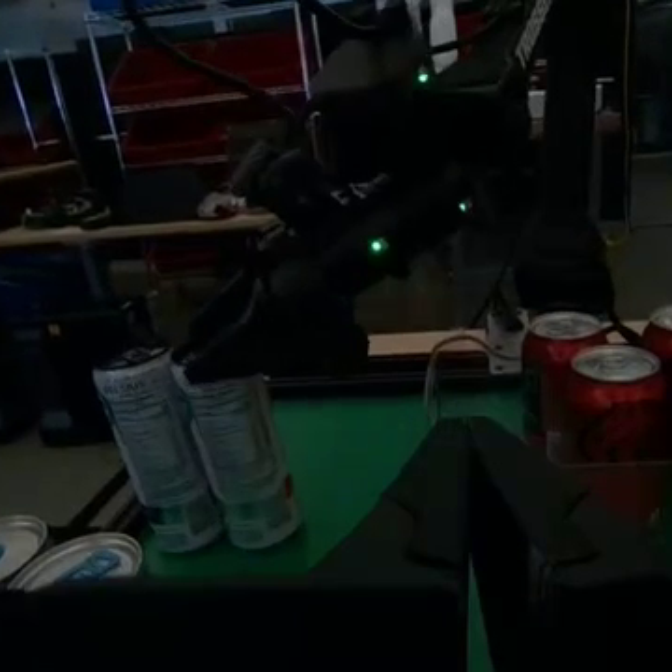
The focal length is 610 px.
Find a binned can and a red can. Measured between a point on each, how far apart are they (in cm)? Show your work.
Binned can: at (566, 333), depth ≈ 44.6 cm
Red can: at (615, 435), depth ≈ 37.5 cm
Gap in the image plane ≈ 6.6 cm
Depth gap = 44.6 − 37.5 = 7.1 cm
Straight-line distance = √(gap in the image plane² + depth gap²) = √(6.6² + 7.1²) = 9.7 cm
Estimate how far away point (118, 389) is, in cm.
39.7
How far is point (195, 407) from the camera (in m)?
0.390
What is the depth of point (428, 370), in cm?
67.8
